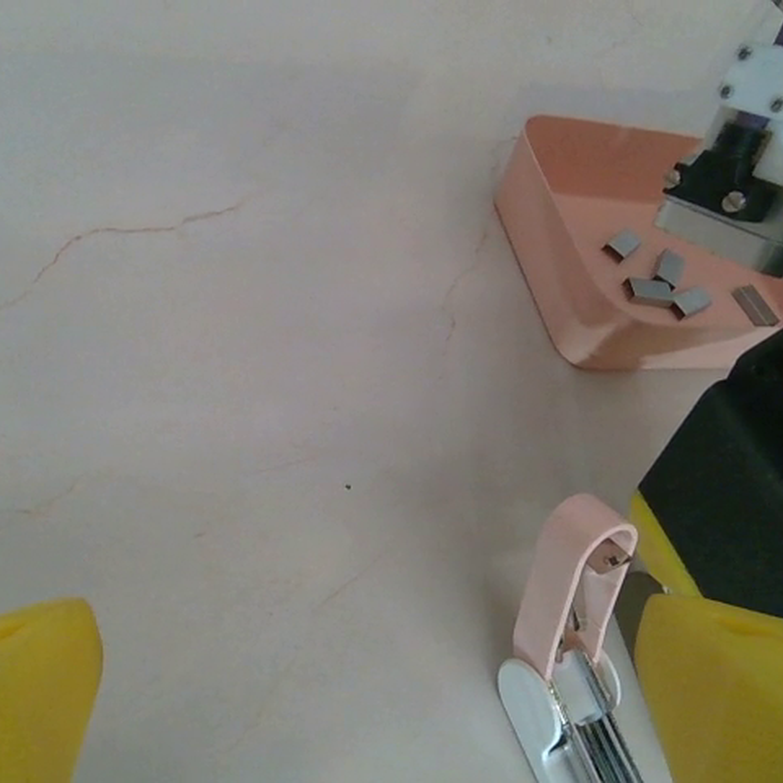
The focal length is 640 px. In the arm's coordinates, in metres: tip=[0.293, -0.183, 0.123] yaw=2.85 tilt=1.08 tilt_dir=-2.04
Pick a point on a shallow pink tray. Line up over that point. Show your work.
Shallow pink tray: pixel (553, 245)
Going straight down, the gripper lands at: (248, 725)
Offset right in the image ≈ 0.111 m
Offset up in the image ≈ 0.188 m
Image right, in the arm's axes = (cos(yaw), sin(yaw)) = (cos(2.85), sin(2.85)) = (-0.958, 0.287)
Image up, in the arm's axes = (-sin(yaw), cos(yaw)) = (-0.287, -0.958)
Move = offset right × image right + offset up × image up = 0.111 × (-0.958, 0.287) + 0.188 × (-0.287, -0.958) = (-0.160, -0.148) m
New position = tip + move = (0.293, -0.183) + (-0.160, -0.148) = (0.133, -0.331) m
Distance to move = √((-0.160)² + (-0.148)²) = 0.218 m
Lined up already (within 0.02 m)? 0.218 ≥ 0.02, so no
